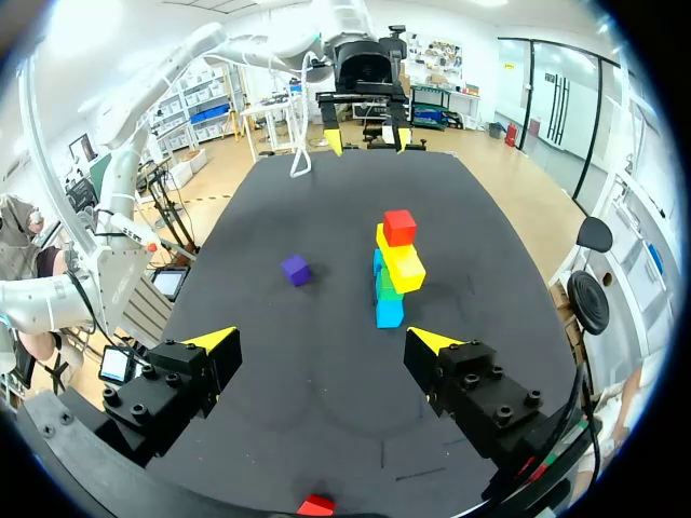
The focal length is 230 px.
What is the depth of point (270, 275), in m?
0.362
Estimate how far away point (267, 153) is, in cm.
270.7
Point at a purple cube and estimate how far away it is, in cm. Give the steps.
Location: (296, 269)
Edges: (289, 258), (304, 283)
Size in the image = sqrt((304 - 289)^2 + (283 - 258)^2) = 29 px
Physical size ≈ 4.4 cm
Depth = focal length * physical size / size in the image = 230 * 4.4 / 29 = 34.9 cm
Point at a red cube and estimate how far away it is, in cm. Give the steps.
Location: (400, 223)
Edges: (398, 211), (401, 245)
Size in the image = sqrt((401 - 398)^2 + (245 - 211)^2) = 34 px
Physical size ≈ 4.0 cm
Depth = focal length * physical size / size in the image = 230 * 4.0 / 34 = 27.1 cm
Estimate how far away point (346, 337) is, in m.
0.280
